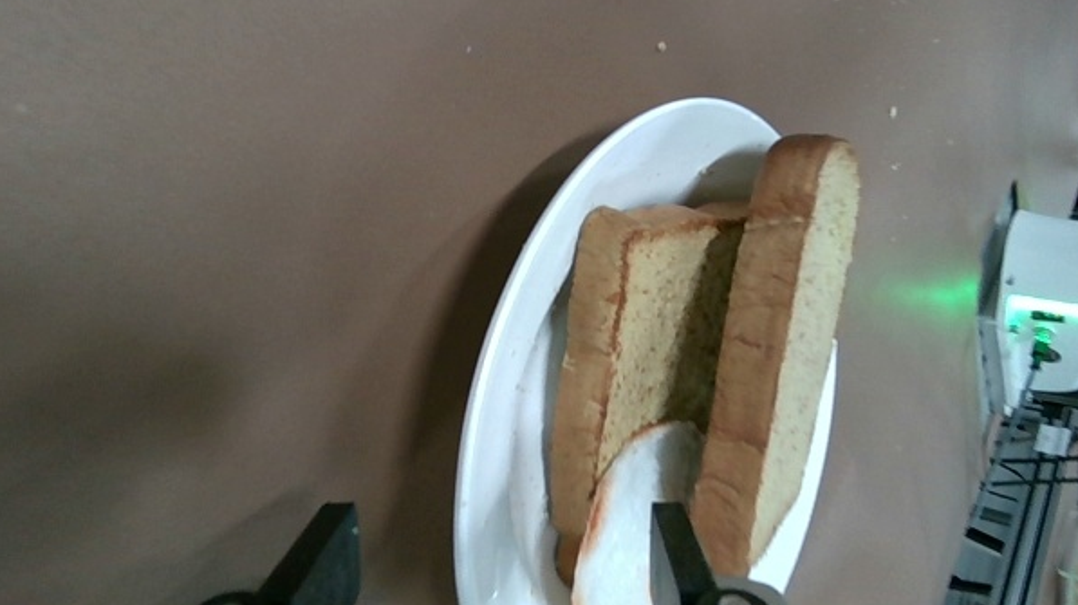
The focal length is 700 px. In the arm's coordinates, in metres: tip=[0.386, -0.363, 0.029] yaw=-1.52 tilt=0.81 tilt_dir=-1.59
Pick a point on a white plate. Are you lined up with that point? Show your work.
White plate: pixel (696, 150)
Spot straight below the gripper: (485, 523)
Gap right in the picture ~ 0.102 m
Gap up in the picture ~ 0.090 m
Picture right, in the arm's axes = (cos(yaw), sin(yaw)) = (cos(-1.52), sin(-1.52)) = (0.051, -0.999)
Picture up, in the arm's axes = (-sin(yaw), cos(yaw)) = (0.999, 0.051)
Move = gap right * picture right + gap up * picture up = 0.102 * (0.051, -0.999) + 0.090 * (0.999, 0.051) = (0.095, -0.097) m
New position = tip + move = (0.386, -0.363) + (0.095, -0.097) = (0.481, -0.460) m
Length of the move = sqrt(0.095**2 + (-0.097)**2) = 0.136 m
Lined up (within 0.02 m)? 0.136 >= 0.02, so no
